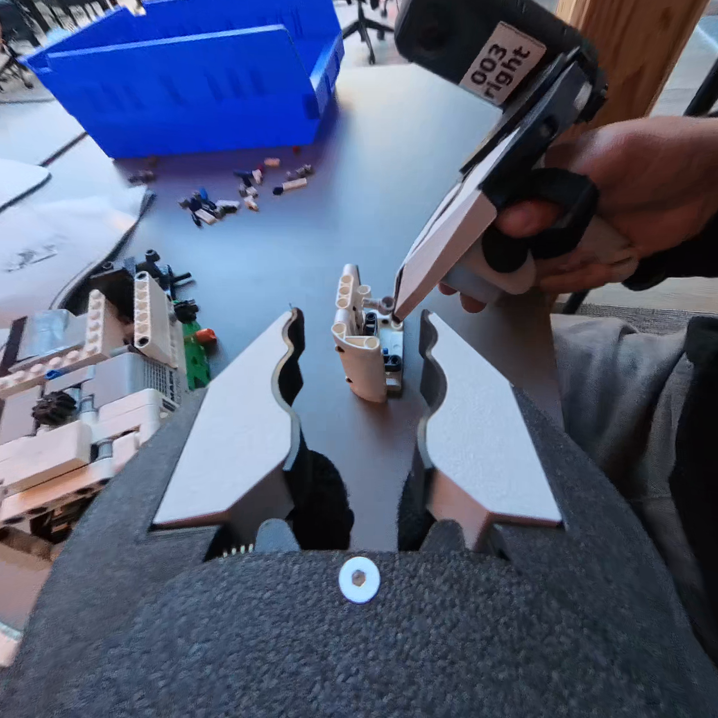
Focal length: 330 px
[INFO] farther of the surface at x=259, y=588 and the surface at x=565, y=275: surface at x=565, y=275
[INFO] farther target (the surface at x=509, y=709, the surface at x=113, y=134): surface at x=113, y=134
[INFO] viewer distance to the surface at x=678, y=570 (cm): 23.6
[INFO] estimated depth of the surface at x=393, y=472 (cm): 17.1
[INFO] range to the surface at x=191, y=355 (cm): 19.9
